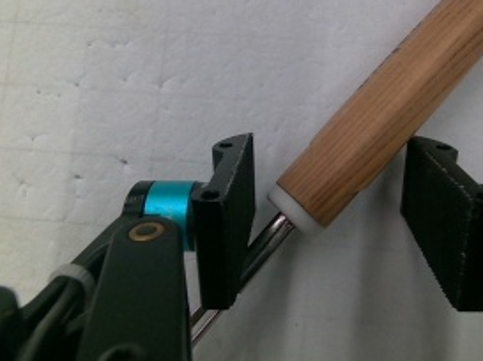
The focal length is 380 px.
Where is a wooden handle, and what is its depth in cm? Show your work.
Pixel: (388, 108)
Opposite edges: (399, 48), (448, 93)
Apparent span = sqrt((448 - 399)**2 + (93 - 48)**2) = 67 px
Real span ~ 1.7 cm
Distance = focal length * real span / apparent span = 380 * 1.7 / 67 = 9.6 cm
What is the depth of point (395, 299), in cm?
10.5
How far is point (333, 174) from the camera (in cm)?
8.8
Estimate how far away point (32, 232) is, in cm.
10.9
